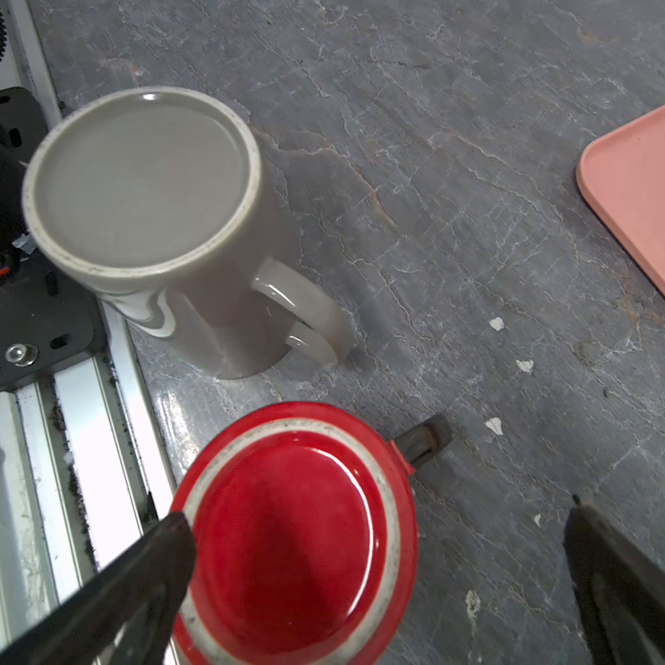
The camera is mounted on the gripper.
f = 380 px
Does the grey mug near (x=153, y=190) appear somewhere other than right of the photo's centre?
yes
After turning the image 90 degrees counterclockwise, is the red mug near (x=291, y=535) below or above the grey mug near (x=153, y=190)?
above
